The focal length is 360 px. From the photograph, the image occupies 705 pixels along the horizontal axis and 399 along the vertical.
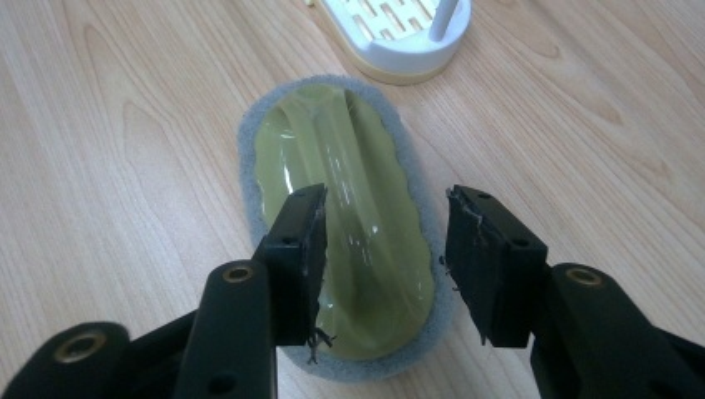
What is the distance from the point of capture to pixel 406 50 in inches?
6.99

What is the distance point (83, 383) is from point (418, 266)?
0.114 m

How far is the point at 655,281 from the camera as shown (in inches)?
6.89

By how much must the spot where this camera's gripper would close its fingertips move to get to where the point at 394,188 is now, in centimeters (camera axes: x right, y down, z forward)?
(0.9, -1.1, 4.2)

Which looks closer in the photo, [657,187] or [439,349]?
[439,349]

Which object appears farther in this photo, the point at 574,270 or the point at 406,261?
the point at 406,261

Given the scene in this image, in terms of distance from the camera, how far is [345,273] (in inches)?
5.30

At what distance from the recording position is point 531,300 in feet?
0.240

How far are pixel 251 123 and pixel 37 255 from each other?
118 millimetres

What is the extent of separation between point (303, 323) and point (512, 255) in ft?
0.147

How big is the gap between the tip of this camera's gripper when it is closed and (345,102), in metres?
0.064

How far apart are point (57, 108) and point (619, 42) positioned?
321 mm

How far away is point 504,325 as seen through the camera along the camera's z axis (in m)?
0.075

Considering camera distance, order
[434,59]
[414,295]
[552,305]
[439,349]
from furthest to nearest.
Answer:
[434,59] → [439,349] → [414,295] → [552,305]

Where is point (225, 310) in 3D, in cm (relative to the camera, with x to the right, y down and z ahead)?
(-2.1, 1.8, 6.0)

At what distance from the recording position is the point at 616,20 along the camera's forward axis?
0.220 meters

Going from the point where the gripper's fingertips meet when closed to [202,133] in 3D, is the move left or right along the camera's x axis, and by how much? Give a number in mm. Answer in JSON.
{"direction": "left", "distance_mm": 87}

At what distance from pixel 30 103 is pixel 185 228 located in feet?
0.367

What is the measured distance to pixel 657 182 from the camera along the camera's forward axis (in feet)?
0.624

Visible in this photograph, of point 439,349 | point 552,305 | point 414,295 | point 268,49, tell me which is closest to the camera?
point 552,305

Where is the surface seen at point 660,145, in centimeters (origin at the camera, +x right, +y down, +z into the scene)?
(16.9, -2.9, 19.6)

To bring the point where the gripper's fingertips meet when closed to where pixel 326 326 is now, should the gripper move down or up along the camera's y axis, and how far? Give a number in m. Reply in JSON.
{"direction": "down", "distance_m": 0.041}

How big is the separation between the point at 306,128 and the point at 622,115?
17.9 centimetres

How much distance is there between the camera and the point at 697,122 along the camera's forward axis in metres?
0.201

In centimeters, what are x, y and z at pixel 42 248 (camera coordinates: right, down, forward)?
(-14.6, 2.3, 16.9)

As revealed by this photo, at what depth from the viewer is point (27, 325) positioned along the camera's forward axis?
16.0 cm
